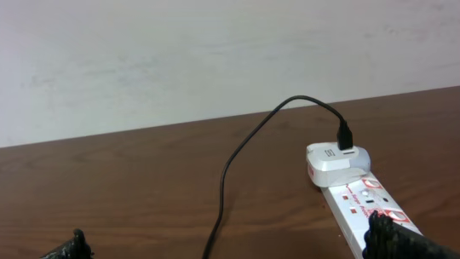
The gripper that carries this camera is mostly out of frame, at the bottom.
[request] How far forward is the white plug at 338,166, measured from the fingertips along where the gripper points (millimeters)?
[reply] 214 millimeters from the fingertips.
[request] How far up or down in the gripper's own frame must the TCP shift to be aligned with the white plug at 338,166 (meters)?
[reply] You'd move 0.077 meters down.
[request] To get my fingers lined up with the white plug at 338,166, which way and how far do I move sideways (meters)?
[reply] Something like 0.137 meters to the right.
